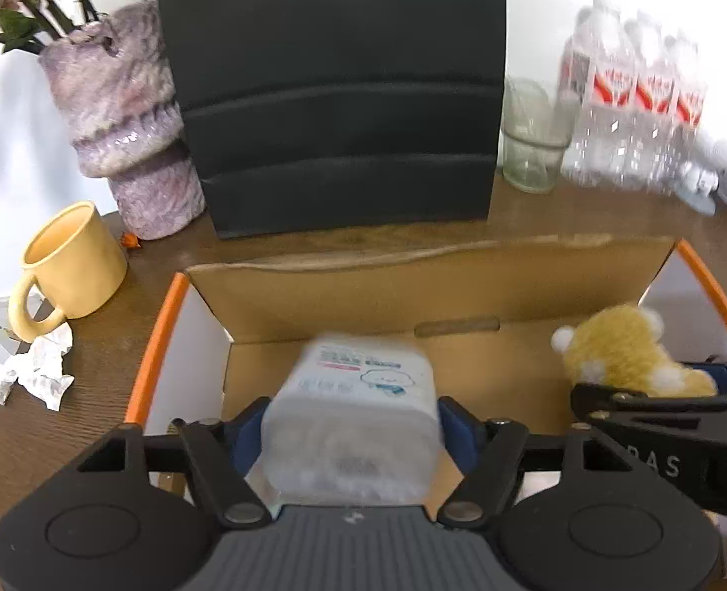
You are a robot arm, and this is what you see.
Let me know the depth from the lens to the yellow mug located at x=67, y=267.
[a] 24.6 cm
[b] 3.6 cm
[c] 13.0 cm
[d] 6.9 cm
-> [a]
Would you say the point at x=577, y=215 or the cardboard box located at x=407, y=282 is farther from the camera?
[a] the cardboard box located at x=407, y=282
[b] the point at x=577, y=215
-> [b]
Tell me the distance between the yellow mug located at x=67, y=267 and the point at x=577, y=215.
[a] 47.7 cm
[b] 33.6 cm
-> [a]
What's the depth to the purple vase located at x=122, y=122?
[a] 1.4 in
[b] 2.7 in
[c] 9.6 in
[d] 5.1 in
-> [c]
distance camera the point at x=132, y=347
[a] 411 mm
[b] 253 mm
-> [b]
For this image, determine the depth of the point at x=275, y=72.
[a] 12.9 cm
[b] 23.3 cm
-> [b]
